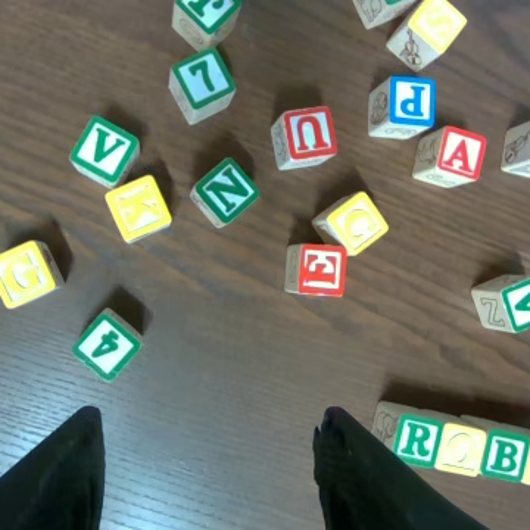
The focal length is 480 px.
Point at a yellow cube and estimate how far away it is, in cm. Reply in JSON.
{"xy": [463, 440], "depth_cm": 29.8}
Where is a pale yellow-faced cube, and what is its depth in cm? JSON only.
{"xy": [136, 199], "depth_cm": 27.5}
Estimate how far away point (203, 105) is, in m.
0.281
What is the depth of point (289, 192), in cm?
31.7
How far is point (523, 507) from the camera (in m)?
0.336
